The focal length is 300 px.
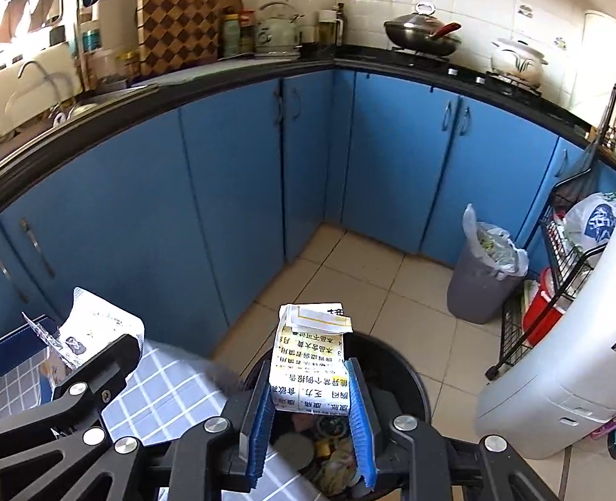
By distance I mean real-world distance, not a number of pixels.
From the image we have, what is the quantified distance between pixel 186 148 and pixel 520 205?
1.087 meters

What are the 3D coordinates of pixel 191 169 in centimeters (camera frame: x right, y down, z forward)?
(-24.3, -17.5, 58.7)

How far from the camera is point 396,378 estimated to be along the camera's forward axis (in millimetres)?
354

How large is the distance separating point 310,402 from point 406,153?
1.096m

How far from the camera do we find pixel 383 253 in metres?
1.327

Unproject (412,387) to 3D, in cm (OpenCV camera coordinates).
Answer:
(13.0, 16.4, 32.7)

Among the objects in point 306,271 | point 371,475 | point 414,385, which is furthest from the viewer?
point 306,271

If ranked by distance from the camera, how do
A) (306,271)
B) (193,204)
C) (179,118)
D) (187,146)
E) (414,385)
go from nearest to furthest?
(414,385) → (179,118) → (187,146) → (193,204) → (306,271)

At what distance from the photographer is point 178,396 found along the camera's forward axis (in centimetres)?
23.1

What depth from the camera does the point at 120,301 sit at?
0.502m

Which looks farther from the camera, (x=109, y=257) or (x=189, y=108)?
(x=189, y=108)

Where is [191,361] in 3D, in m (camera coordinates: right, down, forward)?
(-0.118, 0.108, 0.272)

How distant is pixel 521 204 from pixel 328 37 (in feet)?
3.684

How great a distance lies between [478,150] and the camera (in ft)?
2.949

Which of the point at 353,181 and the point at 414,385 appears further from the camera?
the point at 353,181

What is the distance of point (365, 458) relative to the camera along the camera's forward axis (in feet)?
0.211

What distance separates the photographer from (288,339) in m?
0.124

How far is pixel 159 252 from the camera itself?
22.66 inches

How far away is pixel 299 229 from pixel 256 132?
0.511m

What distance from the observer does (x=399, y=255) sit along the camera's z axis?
4.320 ft

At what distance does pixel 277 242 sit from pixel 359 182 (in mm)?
437

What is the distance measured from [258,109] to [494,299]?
97.4cm

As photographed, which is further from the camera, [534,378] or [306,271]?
[306,271]
